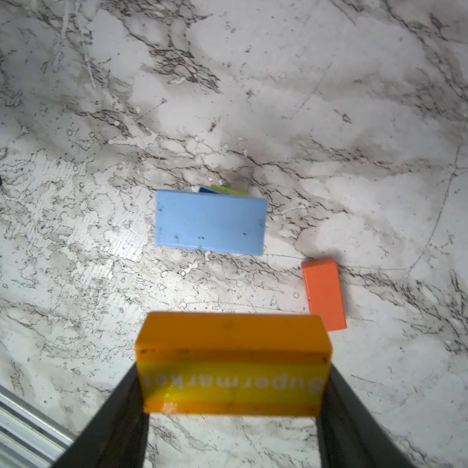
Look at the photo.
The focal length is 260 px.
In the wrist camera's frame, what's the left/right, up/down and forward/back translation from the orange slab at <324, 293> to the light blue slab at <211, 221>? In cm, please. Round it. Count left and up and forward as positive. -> [+9, +6, -9]
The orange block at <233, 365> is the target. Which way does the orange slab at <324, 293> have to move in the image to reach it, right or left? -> left
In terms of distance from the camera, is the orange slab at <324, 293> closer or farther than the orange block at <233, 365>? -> farther
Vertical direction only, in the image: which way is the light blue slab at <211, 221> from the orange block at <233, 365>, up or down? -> up
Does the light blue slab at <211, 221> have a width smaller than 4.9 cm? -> yes
